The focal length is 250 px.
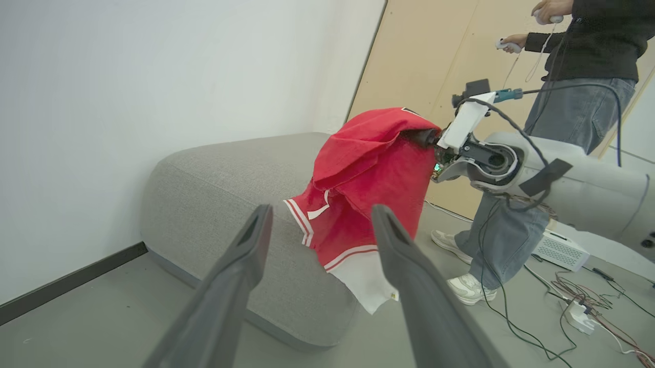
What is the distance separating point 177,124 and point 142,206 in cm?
20.9

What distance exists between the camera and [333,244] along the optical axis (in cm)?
41.2

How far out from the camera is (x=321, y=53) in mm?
1131

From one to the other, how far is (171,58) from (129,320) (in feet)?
1.86

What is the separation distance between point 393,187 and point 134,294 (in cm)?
64.7

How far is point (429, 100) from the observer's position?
1734 mm

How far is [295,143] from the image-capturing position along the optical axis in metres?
0.86

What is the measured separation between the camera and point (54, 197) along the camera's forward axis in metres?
0.44

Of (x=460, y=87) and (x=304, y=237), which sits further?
(x=460, y=87)

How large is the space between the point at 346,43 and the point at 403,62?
0.57 metres

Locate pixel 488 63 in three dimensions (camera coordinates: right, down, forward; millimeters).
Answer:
(1016, -719, 1559)

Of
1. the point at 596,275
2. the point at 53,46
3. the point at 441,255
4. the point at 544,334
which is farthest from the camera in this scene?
the point at 596,275

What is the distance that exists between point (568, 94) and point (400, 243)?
0.97m

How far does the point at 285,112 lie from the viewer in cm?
106.0

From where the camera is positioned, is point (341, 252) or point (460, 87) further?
point (460, 87)

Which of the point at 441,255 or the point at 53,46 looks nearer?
the point at 53,46

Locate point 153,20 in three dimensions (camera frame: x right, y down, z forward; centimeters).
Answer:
(-33.0, -29.8, 46.3)

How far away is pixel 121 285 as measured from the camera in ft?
1.92

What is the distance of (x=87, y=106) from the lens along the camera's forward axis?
42.6cm

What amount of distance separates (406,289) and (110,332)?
675 millimetres

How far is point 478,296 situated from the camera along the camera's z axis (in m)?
0.93

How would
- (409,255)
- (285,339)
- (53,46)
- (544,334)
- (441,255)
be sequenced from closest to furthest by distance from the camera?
(409,255), (53,46), (285,339), (544,334), (441,255)

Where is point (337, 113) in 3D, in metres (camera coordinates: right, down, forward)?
(0.070, -0.428, 1.706)
